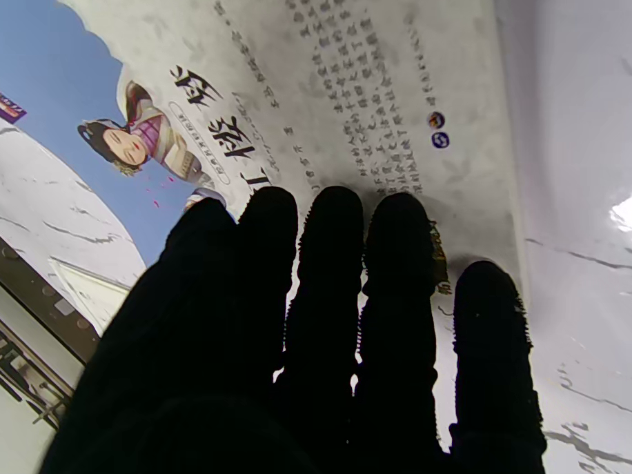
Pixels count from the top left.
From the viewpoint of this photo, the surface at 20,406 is 51.2 centimetres away.
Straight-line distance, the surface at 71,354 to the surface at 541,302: 66.2 centimetres.
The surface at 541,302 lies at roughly 11.5 centimetres from the camera.
